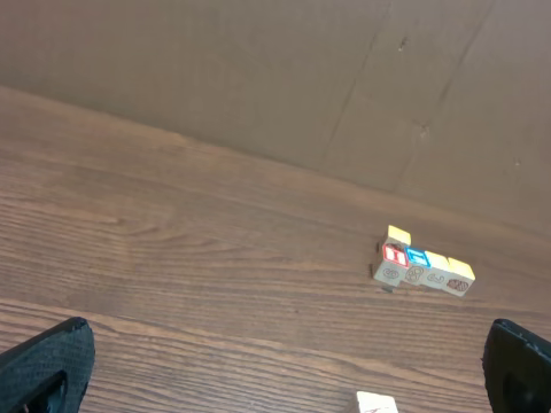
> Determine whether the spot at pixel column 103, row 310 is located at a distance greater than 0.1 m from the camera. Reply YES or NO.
YES.
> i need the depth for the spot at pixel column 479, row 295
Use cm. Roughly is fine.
46 cm.
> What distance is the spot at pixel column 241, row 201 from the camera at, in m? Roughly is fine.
0.48 m.
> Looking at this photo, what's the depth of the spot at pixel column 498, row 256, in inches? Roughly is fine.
23 in.
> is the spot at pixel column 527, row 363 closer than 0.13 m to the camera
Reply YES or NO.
YES.
